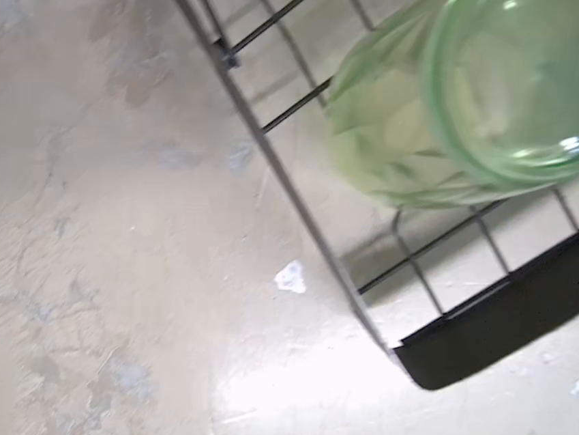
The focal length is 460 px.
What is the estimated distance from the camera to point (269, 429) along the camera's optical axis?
26.4cm

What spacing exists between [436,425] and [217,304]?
142 mm

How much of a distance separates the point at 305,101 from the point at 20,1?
159mm

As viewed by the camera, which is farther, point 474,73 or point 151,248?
point 151,248

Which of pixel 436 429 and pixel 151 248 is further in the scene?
pixel 436 429

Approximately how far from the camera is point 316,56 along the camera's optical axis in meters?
0.249

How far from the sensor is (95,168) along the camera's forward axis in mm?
242

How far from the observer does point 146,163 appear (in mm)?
245

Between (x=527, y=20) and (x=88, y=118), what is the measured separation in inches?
7.80

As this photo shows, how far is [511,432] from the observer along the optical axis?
28.0cm

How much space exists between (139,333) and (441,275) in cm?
16.9

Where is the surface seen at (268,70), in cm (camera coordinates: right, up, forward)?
(-1.4, 7.1, 24.8)

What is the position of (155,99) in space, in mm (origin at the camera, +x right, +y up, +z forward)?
(-74, 59, 244)

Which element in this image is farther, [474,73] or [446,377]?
[446,377]

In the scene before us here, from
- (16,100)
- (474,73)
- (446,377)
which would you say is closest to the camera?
(474,73)

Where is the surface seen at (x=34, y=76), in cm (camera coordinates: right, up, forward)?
(-14.0, 7.2, 23.5)

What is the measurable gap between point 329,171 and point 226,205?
0.189ft

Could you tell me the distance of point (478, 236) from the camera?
0.258 meters

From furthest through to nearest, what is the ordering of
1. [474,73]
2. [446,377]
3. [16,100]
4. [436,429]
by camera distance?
[436,429]
[16,100]
[446,377]
[474,73]

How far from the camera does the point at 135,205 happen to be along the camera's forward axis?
0.246 meters

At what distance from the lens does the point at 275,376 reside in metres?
0.262

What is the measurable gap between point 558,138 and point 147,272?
0.192 meters

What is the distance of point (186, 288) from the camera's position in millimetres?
252
